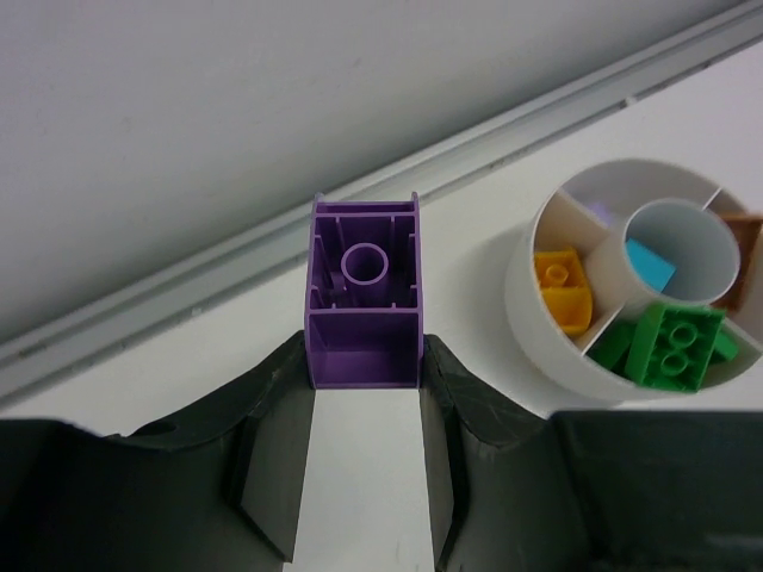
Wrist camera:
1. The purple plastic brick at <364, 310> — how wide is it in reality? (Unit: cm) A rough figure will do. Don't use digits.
Three centimetres.
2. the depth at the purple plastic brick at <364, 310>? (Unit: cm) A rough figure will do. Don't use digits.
Twelve centimetres.
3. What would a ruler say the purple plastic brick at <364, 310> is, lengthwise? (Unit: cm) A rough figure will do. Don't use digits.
Six centimetres.
